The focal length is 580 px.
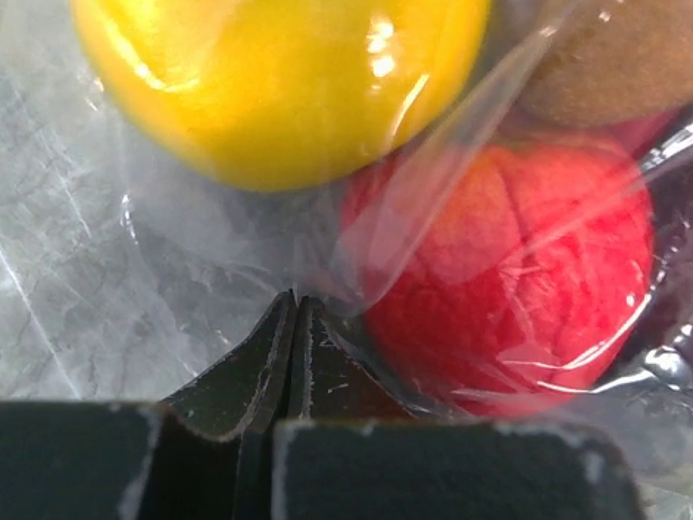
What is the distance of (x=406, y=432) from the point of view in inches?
1.31

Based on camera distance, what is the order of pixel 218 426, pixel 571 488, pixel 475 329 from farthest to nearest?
1. pixel 475 329
2. pixel 218 426
3. pixel 571 488

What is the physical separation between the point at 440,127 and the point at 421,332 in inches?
1.81

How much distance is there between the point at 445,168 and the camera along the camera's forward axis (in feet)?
0.411

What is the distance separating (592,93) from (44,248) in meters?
0.142

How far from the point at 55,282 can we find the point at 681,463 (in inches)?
8.53

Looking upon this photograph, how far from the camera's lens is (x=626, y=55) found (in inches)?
5.02

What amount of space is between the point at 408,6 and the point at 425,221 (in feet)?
0.143

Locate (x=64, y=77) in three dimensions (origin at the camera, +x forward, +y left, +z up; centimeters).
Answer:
(13.5, 6.9, 4.4)

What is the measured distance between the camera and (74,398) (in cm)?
16.9

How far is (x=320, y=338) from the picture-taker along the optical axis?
111mm

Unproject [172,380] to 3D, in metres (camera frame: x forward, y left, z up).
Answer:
(0.171, 0.052, -0.036)

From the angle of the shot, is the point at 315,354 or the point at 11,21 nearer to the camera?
the point at 315,354

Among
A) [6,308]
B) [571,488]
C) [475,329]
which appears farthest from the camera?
[6,308]

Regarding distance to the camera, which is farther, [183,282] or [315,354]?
[183,282]

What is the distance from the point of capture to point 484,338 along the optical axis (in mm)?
125

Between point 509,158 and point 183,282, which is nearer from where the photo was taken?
point 509,158

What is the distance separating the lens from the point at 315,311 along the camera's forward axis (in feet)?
0.424

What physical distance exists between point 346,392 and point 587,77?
92 mm

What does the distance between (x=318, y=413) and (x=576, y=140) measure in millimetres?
90

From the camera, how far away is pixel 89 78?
0.136 m

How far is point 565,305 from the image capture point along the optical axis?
0.120 metres

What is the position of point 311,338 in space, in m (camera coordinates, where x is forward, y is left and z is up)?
(0.111, 0.007, -0.015)
